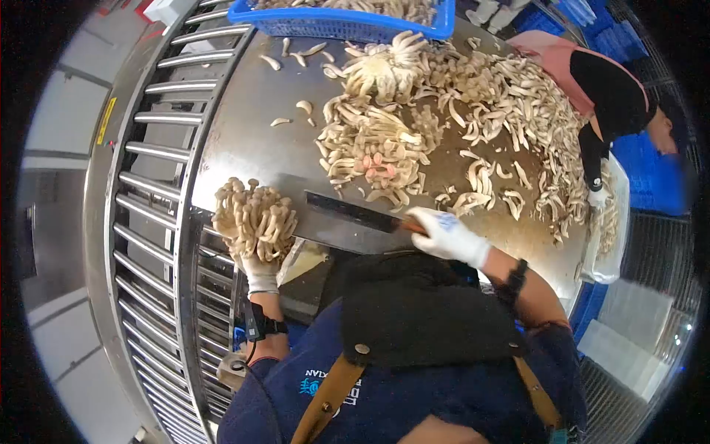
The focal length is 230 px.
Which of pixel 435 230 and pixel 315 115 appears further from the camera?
pixel 315 115

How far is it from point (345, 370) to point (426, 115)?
20.71 inches

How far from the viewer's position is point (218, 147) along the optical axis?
0.517 m

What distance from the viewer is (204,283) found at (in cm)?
137.6

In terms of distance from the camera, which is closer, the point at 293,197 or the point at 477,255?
the point at 477,255

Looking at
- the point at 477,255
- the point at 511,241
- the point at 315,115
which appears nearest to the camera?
the point at 477,255

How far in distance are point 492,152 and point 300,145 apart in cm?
52.9

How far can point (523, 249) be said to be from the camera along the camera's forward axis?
597mm

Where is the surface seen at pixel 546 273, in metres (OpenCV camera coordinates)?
(0.663, 0.159, 0.609)

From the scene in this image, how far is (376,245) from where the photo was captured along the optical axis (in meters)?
0.565

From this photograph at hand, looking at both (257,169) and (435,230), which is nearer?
(435,230)

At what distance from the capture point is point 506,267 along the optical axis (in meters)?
0.317

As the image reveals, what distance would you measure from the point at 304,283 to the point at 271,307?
1.055 metres

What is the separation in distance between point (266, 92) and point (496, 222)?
2.451 feet

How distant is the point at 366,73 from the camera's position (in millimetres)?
413

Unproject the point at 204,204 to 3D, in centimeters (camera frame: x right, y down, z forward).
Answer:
(-45.0, -7.0, 53.1)

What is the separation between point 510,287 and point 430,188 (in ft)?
1.072

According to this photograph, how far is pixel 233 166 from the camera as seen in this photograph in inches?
20.88

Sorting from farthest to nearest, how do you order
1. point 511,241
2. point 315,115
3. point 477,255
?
point 511,241
point 315,115
point 477,255

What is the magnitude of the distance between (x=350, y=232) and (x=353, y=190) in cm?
10.2

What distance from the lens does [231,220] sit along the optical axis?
39.8cm

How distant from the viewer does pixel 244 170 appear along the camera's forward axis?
53.2 cm

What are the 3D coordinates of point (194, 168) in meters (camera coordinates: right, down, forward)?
(-0.490, -0.176, 0.515)
